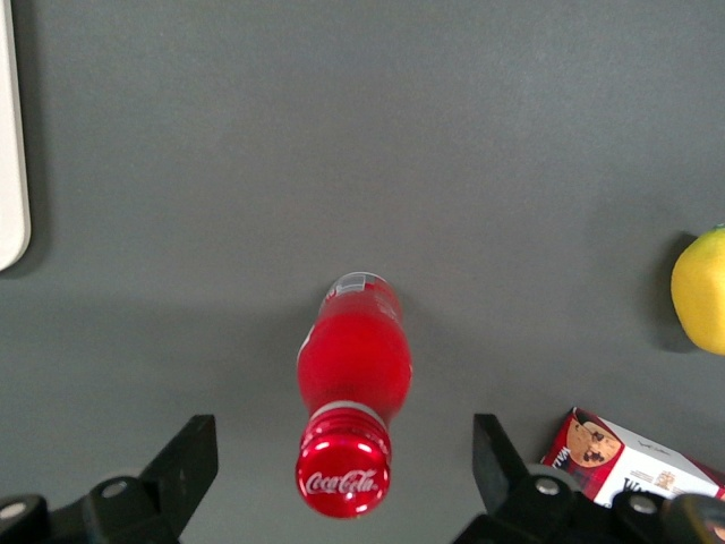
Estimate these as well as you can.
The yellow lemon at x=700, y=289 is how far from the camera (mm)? 274 millimetres
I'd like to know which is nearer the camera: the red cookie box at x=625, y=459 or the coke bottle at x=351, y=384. the coke bottle
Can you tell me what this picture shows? A red Coca-Cola bottle lies on a gray surface between two black gripper fingers, with a lemon and a red and white cookie box to the right and part of a white object at the upper left.
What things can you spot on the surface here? red bottle, lemon, cookie box, white object
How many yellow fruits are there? one
